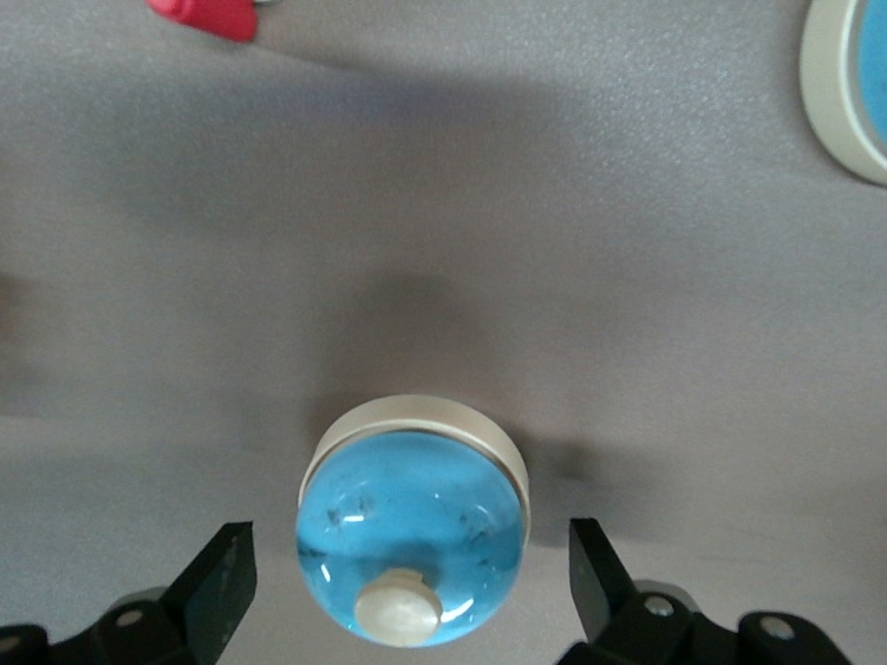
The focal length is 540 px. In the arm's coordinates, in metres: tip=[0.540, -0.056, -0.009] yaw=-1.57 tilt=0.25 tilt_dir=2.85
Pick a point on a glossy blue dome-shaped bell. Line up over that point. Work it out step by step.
Glossy blue dome-shaped bell: pixel (412, 534)
Where the gripper would land: (411, 529)
Error right in the image ~ 0.005 m
Error up in the image ~ 0.029 m
Image right, in the arm's axes = (cos(yaw), sin(yaw)) = (cos(-1.57), sin(-1.57)) = (0.001, -1.000)
Image up, in the arm's axes = (-sin(yaw), cos(yaw)) = (1.000, 0.001)
Move = error right * image right + error up * image up = 0.005 * (0.001, -1.000) + 0.029 * (1.000, 0.001) = (0.029, -0.005) m
Goal = tip + move = (0.540, -0.056) + (0.029, -0.005) = (0.569, -0.061) m
Distance to move = sqrt(0.029**2 + (-0.005)**2) = 0.029 m
Already lined up (within 0.02 m)? 0.029 >= 0.02, so no
